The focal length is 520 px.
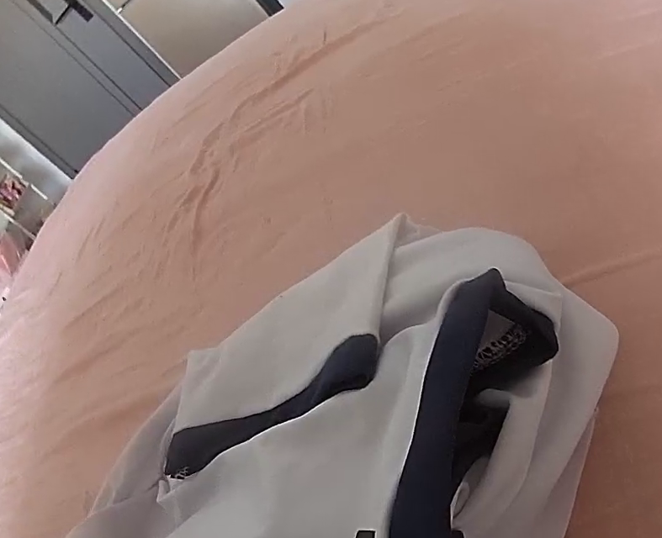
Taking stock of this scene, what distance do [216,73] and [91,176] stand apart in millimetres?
379

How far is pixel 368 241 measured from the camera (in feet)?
0.776

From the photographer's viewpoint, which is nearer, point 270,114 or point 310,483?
point 310,483

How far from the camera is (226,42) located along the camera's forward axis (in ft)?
6.337

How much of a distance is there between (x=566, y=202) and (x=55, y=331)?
0.613 meters

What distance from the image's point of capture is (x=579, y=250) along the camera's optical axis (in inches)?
8.69

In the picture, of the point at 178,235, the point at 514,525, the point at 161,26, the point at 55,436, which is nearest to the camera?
the point at 514,525

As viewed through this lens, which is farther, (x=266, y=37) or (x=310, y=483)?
(x=266, y=37)

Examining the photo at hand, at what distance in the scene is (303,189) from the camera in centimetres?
41.3

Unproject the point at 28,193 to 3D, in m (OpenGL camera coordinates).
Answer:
(-1.557, 0.491, -2.373)

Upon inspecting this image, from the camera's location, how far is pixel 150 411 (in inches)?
13.56

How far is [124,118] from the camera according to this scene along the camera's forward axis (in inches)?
101.51

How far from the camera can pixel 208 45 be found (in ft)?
6.360

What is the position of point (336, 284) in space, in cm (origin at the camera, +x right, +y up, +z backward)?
(0.3, -0.7, -22.5)

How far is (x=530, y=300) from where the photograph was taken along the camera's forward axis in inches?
5.92

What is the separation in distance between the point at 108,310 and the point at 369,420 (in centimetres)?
44.1

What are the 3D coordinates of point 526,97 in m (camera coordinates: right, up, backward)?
(0.126, 0.125, -0.330)

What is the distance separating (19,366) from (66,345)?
0.178 meters

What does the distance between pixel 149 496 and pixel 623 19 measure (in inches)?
18.31

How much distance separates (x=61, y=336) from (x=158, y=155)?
338 mm

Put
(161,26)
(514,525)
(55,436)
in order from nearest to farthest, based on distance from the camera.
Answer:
(514,525) < (55,436) < (161,26)

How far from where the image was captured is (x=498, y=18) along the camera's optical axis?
45.0 centimetres

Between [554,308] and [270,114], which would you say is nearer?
[554,308]
